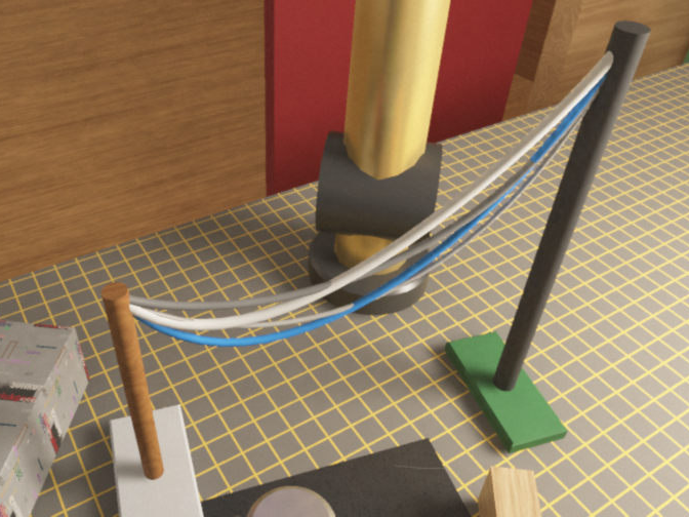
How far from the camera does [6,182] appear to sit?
2185 mm

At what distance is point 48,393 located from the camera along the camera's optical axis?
0.505 meters

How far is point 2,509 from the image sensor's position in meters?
0.446

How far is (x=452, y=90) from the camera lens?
1622mm

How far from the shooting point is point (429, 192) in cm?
60.3

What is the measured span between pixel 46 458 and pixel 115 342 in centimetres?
18.1

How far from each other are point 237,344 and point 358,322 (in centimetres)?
24.4

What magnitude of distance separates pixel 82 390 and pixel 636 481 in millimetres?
484

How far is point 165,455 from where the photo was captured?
0.522 m

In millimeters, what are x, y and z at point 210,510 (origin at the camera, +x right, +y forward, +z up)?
(-105, 506, -197)

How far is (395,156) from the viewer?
23.32 inches

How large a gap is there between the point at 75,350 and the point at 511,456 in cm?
38.6

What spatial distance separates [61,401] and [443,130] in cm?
133.7

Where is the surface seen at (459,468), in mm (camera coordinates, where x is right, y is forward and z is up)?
(97, 554, -176)

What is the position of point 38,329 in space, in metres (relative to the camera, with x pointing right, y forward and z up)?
(-0.260, 0.540, -0.060)

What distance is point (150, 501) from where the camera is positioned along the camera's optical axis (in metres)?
0.492

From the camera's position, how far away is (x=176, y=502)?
493mm
